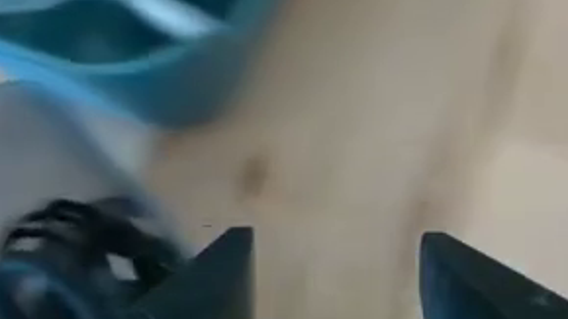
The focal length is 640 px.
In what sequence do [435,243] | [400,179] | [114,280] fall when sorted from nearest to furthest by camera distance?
[435,243] → [114,280] → [400,179]

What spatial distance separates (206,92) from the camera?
227 mm

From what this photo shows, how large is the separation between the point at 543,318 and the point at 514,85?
19.2cm

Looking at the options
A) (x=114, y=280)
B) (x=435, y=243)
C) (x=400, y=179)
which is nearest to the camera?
(x=435, y=243)

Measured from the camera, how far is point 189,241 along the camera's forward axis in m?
0.25

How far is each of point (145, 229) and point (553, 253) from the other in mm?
146

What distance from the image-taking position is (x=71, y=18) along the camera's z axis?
27.8cm

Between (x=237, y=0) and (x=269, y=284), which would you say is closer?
(x=269, y=284)

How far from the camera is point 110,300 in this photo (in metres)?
0.20

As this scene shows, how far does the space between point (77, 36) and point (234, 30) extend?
10.4 cm

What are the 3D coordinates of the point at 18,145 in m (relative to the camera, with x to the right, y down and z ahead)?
(-0.113, -0.006, 0.269)

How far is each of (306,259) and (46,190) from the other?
0.11 m

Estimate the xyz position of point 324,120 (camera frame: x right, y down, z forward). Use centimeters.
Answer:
(1.6, -1.6, 25.5)

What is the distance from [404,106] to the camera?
25.3 centimetres

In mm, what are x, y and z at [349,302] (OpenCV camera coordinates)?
(24, 52, 231)

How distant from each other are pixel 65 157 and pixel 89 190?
0.78 inches

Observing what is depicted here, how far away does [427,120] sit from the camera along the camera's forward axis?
25.0 cm

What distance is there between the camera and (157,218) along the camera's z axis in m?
0.24

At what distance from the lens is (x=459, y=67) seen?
0.838 ft

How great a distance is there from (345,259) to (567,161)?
0.297ft

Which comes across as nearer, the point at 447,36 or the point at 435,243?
the point at 435,243

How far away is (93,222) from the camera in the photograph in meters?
0.23

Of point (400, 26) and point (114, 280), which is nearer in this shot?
point (114, 280)
